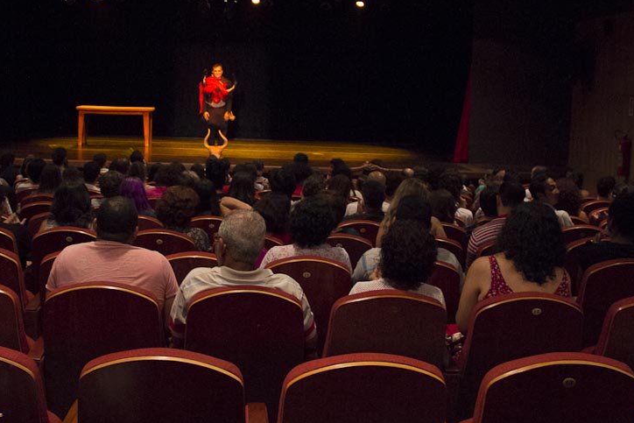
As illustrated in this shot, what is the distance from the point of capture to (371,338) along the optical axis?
298 centimetres

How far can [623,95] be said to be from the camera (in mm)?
14319

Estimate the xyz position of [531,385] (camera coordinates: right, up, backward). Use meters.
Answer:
(0.52, -0.42, -2.11)

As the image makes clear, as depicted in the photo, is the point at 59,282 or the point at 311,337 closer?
the point at 311,337

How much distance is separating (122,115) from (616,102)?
11059 mm

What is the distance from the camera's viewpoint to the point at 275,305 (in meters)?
2.81

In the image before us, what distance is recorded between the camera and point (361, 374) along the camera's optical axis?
208cm

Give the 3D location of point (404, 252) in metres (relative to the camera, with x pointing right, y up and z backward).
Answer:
(0.34, -0.16, -3.28)

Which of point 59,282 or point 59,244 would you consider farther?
point 59,244

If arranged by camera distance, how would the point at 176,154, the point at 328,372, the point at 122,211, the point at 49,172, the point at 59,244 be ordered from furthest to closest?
the point at 176,154, the point at 49,172, the point at 59,244, the point at 122,211, the point at 328,372

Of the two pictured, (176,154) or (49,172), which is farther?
(176,154)

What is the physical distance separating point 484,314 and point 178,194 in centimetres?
257

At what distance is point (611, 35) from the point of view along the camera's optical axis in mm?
14685

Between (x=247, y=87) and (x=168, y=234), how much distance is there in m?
15.1

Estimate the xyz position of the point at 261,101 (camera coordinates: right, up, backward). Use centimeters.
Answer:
(-132, 261, -1948)

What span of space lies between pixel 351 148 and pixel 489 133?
3.86m

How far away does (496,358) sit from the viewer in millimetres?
3040

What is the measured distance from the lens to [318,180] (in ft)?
20.3

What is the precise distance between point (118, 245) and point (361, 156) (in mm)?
13064

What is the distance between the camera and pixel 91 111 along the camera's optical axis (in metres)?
14.7

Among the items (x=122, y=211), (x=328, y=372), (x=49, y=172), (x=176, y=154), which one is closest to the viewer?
(x=328, y=372)

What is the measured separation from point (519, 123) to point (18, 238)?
474 inches

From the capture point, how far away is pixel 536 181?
294 inches
